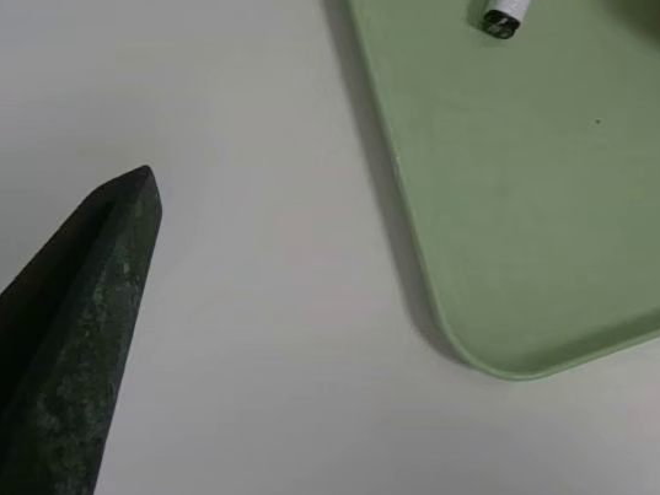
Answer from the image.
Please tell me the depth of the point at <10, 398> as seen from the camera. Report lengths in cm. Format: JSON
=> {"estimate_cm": 8.3}
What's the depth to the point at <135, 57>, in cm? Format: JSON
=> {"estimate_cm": 28.6}
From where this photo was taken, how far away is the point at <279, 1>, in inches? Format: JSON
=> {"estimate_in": 11.6}
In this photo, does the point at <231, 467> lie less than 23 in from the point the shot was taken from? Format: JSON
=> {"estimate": true}
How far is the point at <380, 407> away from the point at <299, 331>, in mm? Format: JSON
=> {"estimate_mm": 41}
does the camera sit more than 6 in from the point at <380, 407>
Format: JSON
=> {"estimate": true}
